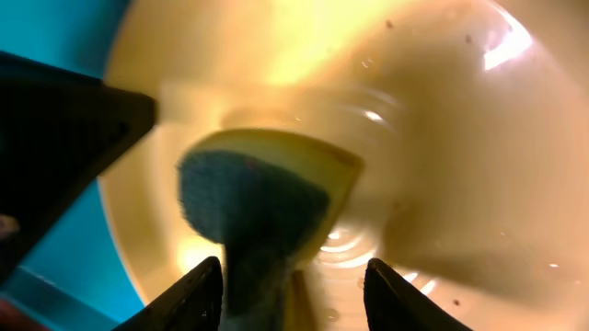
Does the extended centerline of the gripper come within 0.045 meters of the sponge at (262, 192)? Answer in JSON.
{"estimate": true}
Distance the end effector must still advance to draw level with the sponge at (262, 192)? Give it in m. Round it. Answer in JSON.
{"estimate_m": 0.01}
